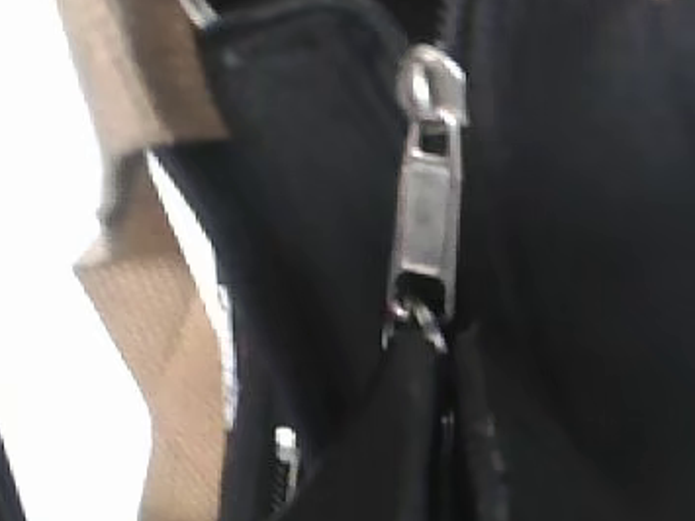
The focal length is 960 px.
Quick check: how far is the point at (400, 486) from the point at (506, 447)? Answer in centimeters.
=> ~1.1 cm
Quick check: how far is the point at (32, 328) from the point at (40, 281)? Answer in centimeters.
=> ~1.6 cm
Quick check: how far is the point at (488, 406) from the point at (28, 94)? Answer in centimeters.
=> ~28.9 cm
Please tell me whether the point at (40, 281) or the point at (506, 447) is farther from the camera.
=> the point at (40, 281)
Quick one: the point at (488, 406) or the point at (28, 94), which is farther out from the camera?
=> the point at (28, 94)
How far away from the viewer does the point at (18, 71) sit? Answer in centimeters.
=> ~34.9 cm
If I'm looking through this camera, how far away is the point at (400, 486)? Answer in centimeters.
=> ~8.5 cm
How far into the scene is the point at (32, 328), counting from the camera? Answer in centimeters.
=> ~33.8 cm
